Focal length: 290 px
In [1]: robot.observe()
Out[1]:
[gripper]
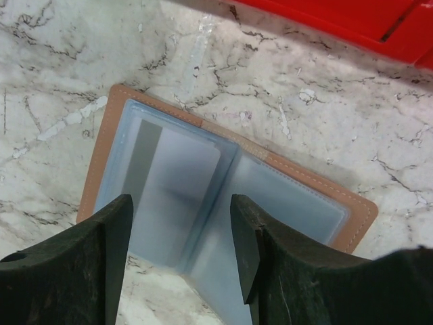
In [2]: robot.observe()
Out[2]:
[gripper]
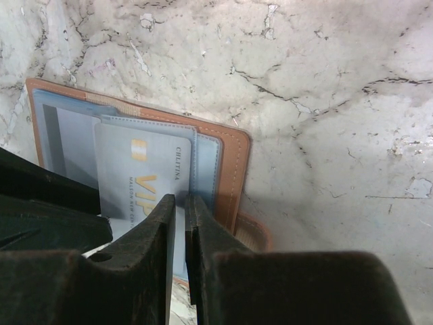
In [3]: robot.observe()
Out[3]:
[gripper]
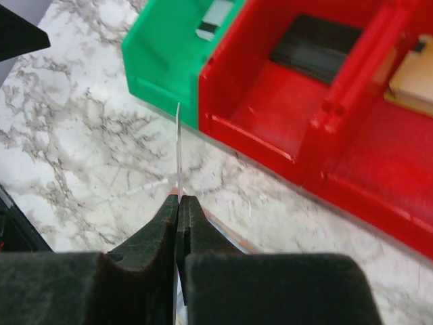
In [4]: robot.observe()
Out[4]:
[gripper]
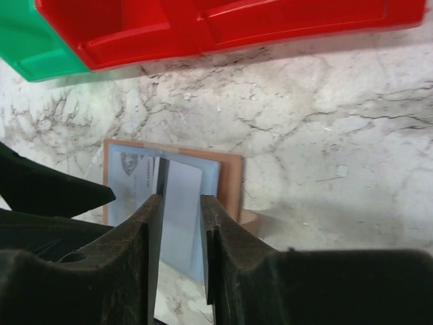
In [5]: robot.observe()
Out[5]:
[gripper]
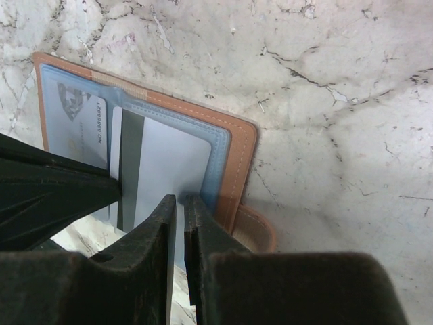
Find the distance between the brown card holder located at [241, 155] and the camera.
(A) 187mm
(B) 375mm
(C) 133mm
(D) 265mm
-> (C) 133mm
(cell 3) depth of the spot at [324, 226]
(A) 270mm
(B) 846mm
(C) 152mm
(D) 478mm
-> (A) 270mm
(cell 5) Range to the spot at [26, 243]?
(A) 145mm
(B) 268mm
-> (A) 145mm
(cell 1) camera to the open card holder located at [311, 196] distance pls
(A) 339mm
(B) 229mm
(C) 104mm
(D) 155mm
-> (D) 155mm
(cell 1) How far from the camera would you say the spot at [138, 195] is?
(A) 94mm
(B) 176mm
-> (B) 176mm
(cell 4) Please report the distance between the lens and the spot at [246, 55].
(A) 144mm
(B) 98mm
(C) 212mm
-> (C) 212mm
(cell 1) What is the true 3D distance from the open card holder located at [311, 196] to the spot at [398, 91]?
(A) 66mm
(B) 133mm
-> (A) 66mm
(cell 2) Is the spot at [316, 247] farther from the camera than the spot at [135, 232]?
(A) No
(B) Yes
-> (B) Yes
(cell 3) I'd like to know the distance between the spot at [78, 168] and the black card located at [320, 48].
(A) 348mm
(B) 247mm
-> (A) 348mm
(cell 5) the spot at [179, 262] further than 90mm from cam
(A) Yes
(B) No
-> (A) Yes
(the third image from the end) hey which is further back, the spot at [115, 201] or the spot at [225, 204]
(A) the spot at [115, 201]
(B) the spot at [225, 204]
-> (A) the spot at [115, 201]
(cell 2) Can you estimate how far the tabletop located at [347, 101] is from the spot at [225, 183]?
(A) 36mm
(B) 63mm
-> (B) 63mm
